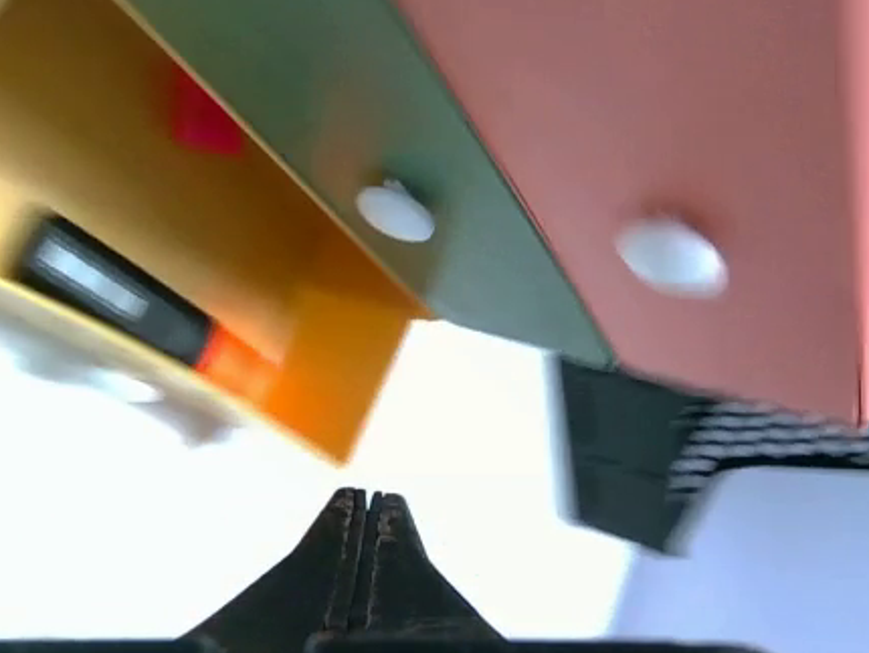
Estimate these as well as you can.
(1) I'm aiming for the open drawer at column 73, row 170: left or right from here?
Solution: Left
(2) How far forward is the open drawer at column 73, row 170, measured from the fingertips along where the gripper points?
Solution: 13.5cm
